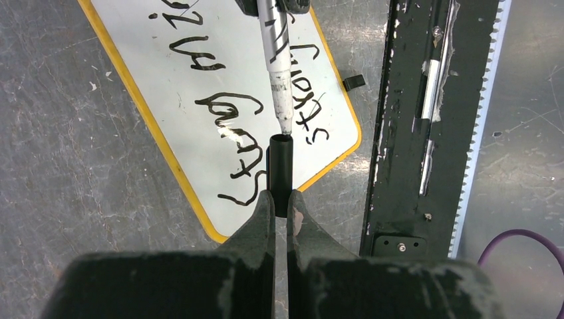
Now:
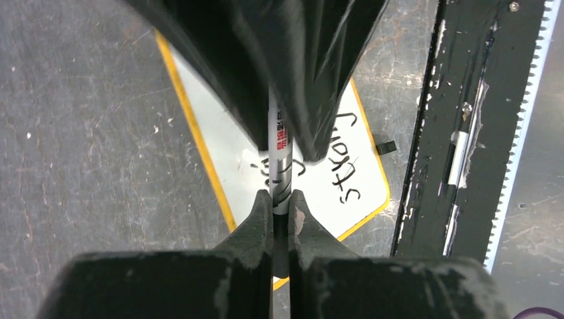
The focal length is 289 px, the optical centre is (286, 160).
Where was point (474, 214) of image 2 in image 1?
[449, 148]
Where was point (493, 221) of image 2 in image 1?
[468, 153]
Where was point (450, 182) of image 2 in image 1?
[423, 116]
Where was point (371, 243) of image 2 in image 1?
[346, 189]
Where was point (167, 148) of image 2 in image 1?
[110, 107]
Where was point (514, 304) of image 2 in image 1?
[489, 232]
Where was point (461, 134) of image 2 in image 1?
[432, 63]
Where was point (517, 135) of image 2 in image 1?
[490, 59]
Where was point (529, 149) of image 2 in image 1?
[502, 73]
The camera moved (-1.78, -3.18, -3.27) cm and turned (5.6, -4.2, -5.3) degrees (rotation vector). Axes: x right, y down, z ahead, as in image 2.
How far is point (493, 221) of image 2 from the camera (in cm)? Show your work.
In image 1: (468, 153)
Lens distortion: small
With the camera's turn undone = (468, 153) rotated by (-5.6, 4.2, 5.3) degrees = (499, 200)
Shift in y = 200 - 221 = -21 px
Pixels from centre = 200 - 160 = 40 px
Depth = (focal length * move down - pixels from centre * move ahead) / shift = (289 * (-3.18) - 40 * (-3.27)) / (-21) = (-919.02 - (-130.8)) / (-21) = -788.22 / (-21) = 37.5 cm
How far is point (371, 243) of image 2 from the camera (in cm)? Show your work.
In image 1: (346, 189)
Lens distortion: small
With the camera's turn undone = (346, 189) rotated by (-5.6, 4.2, 5.3) degrees = (365, 225)
Shift in y = 225 - 243 = -18 px
Pixels from centre = 225 - 160 = 65 px
Depth = (focal length * move down - pixels from centre * move ahead) / shift = (289 * (-3.18) - 65 * (-3.27)) / (-18) = (-919.02 - (-212.55)) / (-18) = -706.47 / (-18) = 39.2 cm
